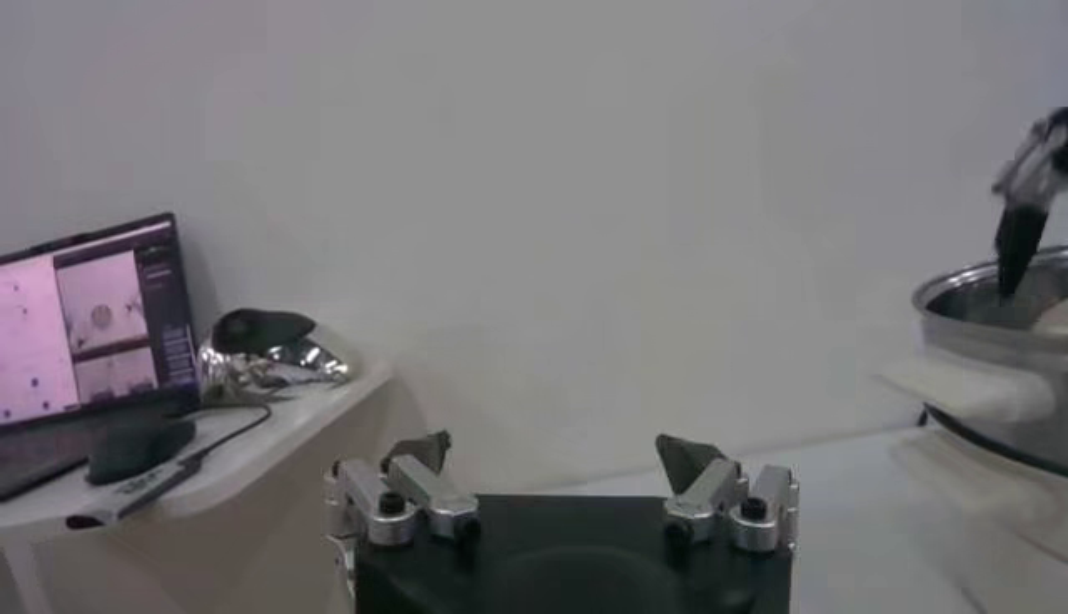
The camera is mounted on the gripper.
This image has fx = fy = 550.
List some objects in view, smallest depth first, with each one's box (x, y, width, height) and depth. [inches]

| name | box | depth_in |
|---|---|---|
| metal pot | [883, 247, 185, 229] | 11.2 |
| black computer mouse | [87, 420, 108, 66] | 18.0 |
| black plastic object | [212, 309, 103, 45] | 26.1 |
| laptop | [0, 214, 199, 287] | 29.2 |

